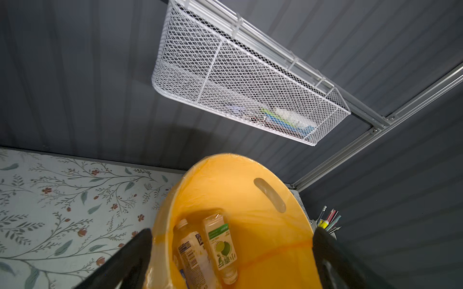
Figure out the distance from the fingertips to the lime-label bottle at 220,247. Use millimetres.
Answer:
358
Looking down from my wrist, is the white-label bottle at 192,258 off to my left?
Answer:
Yes.
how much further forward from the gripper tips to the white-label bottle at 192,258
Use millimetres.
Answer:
171
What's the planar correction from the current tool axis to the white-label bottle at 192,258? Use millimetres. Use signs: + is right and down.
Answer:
[-91, 310]
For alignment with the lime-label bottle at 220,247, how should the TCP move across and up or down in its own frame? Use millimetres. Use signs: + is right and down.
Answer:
[-25, 303]
